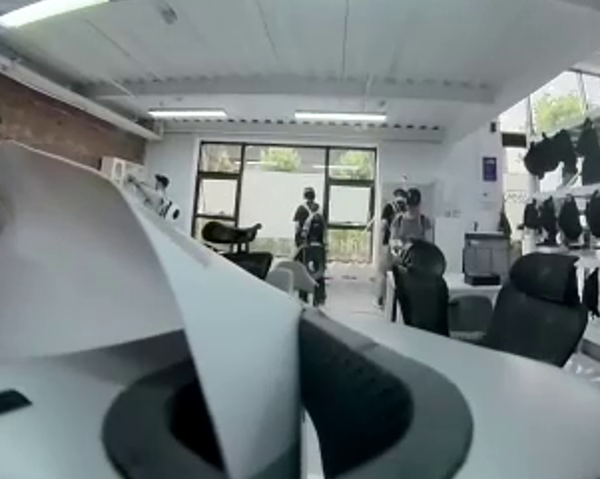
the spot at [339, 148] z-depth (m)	4.60
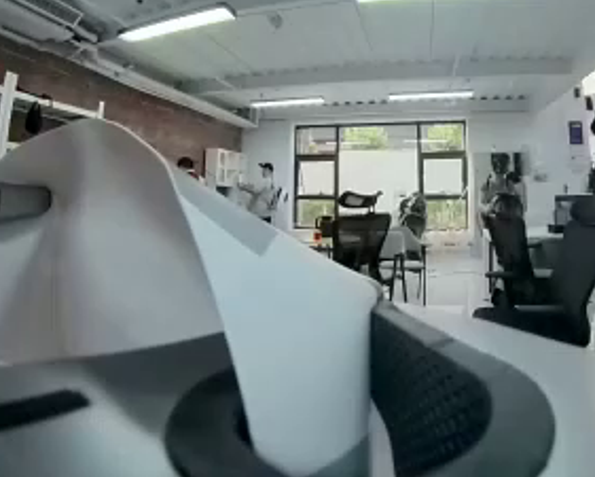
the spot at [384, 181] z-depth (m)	4.97
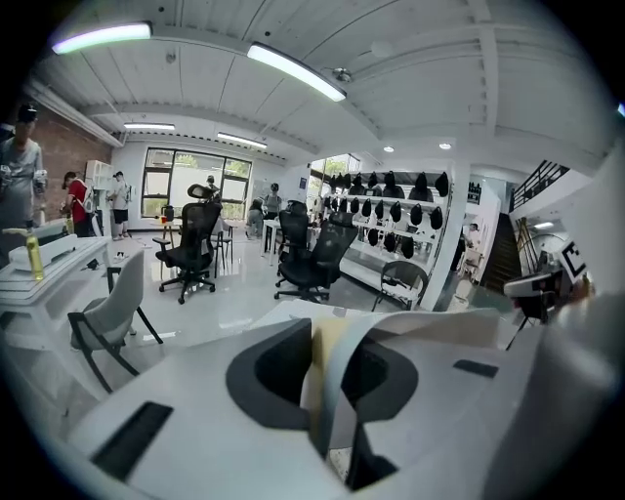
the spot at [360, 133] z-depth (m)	2.47
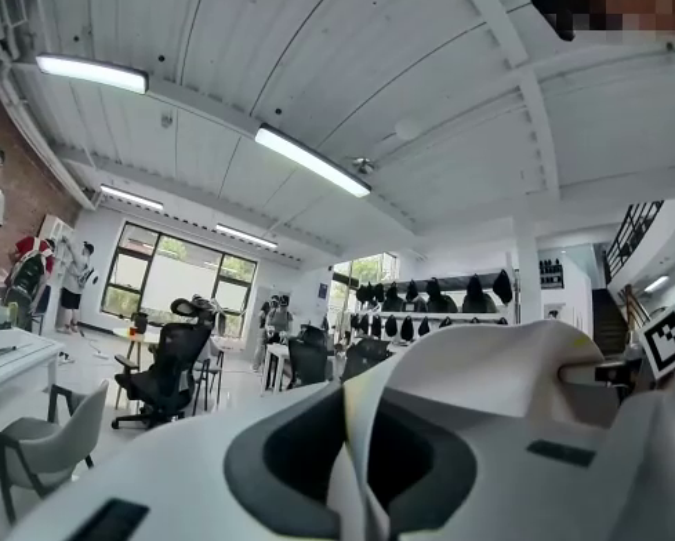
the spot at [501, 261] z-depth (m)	5.20
